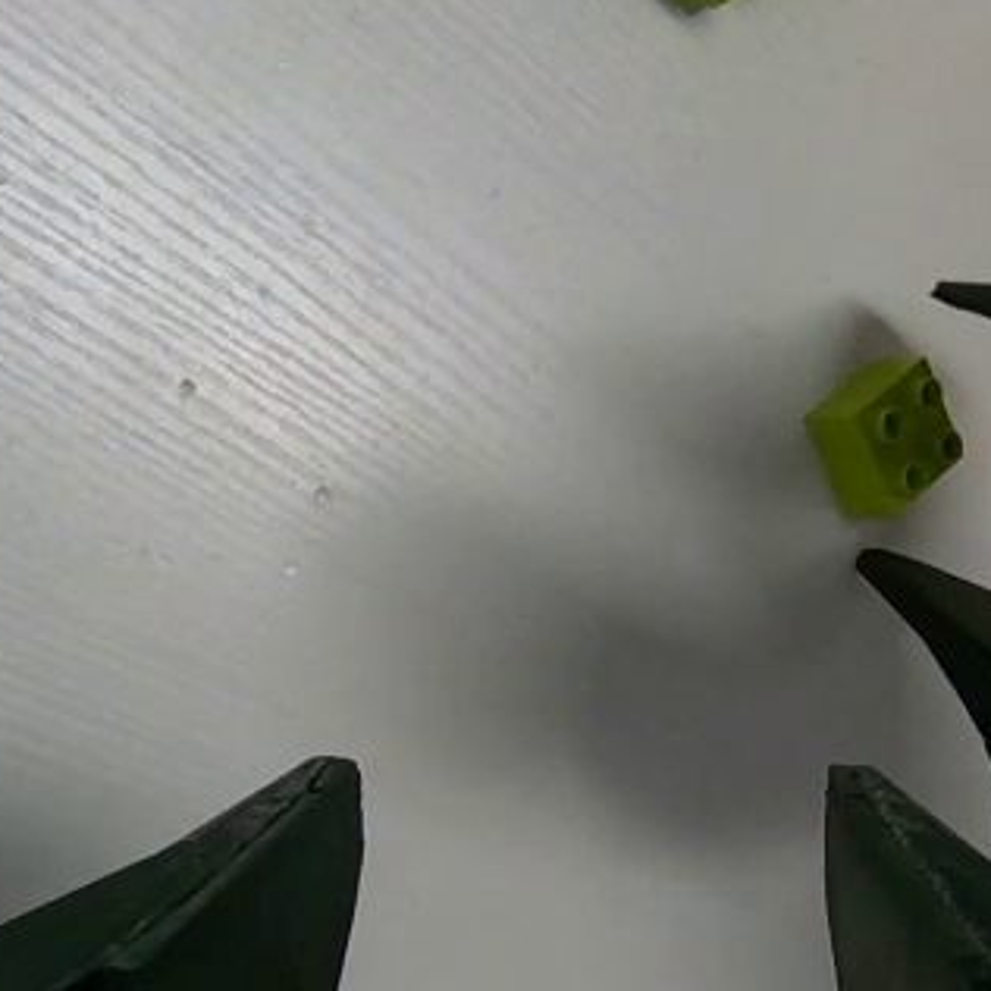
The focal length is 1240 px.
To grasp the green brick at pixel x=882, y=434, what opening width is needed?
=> 3.5 centimetres.
